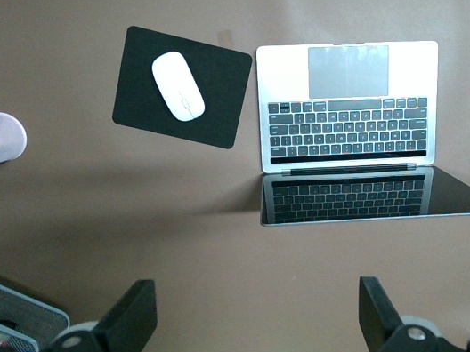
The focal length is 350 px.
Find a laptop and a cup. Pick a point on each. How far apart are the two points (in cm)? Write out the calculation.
Laptop: pixel (347, 109), depth ≈ 58.1 cm
Cup: pixel (9, 134), depth ≈ 55.0 cm
Gap across the image ≈ 55.1 cm
Depth gap = 58.1 - 55.0 = 3.1 cm
Distance = √(gap across the image² + depth gap²) = √(55.1² + 3.1²) = 55.2 cm
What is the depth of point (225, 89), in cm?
57.4
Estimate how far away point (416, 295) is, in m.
0.649
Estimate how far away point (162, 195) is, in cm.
59.9
